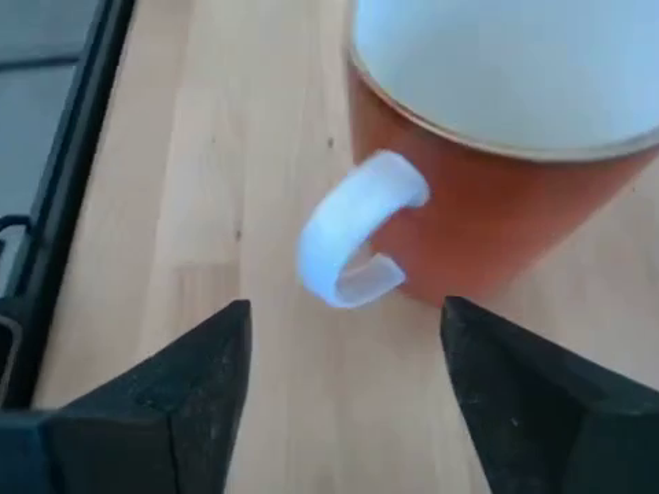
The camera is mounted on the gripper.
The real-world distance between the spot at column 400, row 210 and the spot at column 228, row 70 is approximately 20.3 cm.
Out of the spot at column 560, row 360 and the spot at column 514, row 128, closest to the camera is the spot at column 560, row 360.
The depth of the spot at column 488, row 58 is 12.1 cm.
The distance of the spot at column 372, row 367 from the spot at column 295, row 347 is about 3.5 cm.
